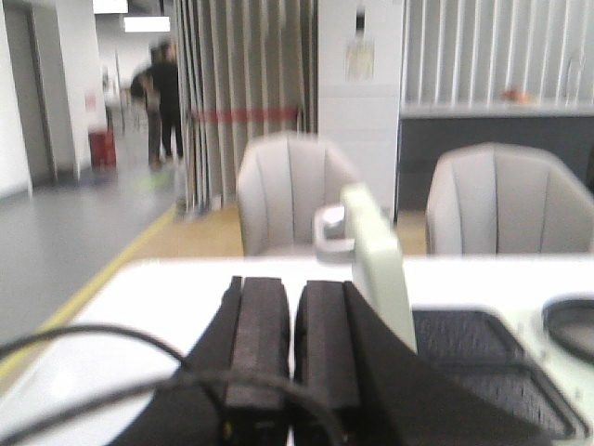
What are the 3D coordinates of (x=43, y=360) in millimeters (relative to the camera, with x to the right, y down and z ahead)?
(-342, 212, 617)

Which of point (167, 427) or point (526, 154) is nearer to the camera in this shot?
point (167, 427)

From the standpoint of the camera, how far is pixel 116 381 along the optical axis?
572mm

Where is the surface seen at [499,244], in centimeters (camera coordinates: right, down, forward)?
(61.9, 13.0, 140.4)

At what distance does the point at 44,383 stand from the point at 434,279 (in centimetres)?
63.9

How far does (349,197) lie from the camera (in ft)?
1.62

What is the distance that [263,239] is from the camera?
1.74 meters

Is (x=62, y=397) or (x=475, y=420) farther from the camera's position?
(x=62, y=397)

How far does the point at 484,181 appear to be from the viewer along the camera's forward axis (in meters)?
1.40

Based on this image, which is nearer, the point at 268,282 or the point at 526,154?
the point at 268,282

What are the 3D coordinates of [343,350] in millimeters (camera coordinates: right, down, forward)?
(9, 29, 89)

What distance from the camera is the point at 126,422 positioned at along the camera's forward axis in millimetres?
501

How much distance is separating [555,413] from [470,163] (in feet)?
3.47

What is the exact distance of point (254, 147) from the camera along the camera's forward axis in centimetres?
175.9

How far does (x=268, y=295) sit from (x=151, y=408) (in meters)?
0.04

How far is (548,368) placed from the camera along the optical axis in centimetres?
49.9

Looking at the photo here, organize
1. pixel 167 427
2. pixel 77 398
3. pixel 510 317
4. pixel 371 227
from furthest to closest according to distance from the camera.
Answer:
1. pixel 510 317
2. pixel 77 398
3. pixel 371 227
4. pixel 167 427

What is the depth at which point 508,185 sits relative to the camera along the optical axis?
1396 mm

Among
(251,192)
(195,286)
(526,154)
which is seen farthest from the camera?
(251,192)

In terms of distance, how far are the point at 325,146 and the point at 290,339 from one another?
5.710ft

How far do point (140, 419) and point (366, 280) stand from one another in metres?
0.29

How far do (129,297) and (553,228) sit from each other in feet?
3.84

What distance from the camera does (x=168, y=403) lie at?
6.9 centimetres
